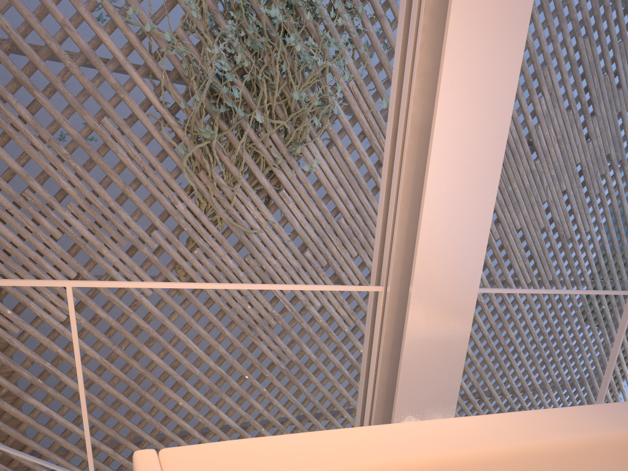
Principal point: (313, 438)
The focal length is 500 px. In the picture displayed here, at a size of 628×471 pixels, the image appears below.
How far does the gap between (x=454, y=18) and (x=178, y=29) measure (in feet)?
5.06

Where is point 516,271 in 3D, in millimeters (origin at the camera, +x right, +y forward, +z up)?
(1273, 3170, 1045)

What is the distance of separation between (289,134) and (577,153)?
6.31ft

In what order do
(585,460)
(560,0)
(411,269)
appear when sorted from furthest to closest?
1. (560,0)
2. (411,269)
3. (585,460)

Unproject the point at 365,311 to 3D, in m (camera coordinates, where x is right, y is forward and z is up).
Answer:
(0.28, 2.75, 0.69)

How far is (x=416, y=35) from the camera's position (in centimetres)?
83

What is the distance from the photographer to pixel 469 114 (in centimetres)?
82

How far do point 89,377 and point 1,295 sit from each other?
1.46 feet

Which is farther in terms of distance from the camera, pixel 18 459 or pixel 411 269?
pixel 18 459

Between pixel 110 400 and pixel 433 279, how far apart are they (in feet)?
10.8

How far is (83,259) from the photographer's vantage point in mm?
3304

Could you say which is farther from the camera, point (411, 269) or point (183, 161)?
point (183, 161)

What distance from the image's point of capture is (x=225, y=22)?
1.94 meters

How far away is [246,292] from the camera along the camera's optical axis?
239cm

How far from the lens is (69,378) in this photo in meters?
2.17

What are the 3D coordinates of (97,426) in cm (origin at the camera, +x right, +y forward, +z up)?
(-99, 230, 5)

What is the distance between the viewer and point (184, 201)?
6.94ft

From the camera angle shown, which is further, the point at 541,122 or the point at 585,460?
the point at 541,122

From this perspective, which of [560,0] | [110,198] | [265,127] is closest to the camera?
[110,198]

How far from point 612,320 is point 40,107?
3.97m

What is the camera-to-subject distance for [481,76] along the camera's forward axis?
805 mm

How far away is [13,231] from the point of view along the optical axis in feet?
10.2

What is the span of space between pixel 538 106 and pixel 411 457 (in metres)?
3.05
